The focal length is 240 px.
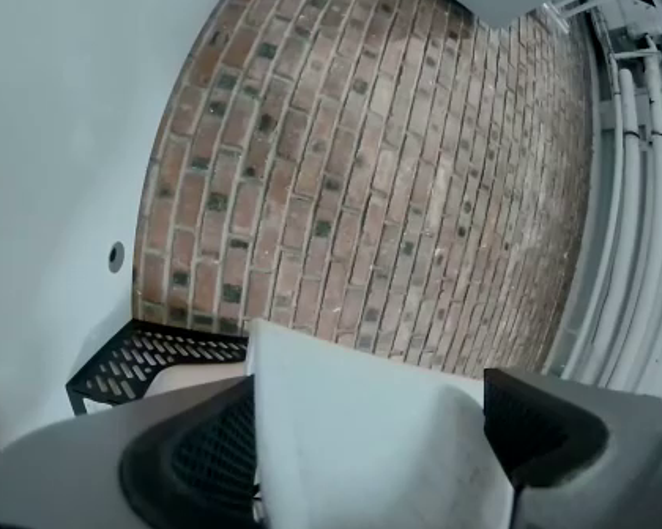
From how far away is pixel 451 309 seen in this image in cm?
68.3

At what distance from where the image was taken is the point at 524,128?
0.627 metres

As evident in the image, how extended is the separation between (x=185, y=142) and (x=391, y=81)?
20.02 inches

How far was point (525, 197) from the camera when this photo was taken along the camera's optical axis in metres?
0.685

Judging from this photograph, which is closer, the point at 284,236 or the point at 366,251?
the point at 284,236

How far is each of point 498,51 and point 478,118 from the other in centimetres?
35.4

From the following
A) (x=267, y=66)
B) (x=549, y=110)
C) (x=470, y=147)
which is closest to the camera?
(x=267, y=66)

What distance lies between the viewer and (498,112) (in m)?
0.591

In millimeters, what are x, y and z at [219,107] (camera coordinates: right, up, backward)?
(-246, 327, -441)

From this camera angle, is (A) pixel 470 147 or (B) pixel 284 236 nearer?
(B) pixel 284 236

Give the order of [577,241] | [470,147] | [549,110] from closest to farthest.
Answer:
[470,147], [549,110], [577,241]

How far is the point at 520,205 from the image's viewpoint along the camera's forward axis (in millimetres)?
685

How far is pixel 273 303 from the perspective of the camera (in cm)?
55.0

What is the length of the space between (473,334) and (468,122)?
2.360 feet

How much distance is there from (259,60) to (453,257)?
28.37 inches

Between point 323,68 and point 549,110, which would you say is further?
point 549,110

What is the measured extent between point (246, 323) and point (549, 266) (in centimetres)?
120.2

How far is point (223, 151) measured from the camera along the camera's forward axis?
1.520 feet

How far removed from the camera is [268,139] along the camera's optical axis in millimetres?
479

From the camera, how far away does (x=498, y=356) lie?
0.810 meters

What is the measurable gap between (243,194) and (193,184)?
108mm

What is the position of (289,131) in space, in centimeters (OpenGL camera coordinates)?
(-9.8, 28.9, -48.4)

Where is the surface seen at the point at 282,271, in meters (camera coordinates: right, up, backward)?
(-0.109, -0.016, -0.541)
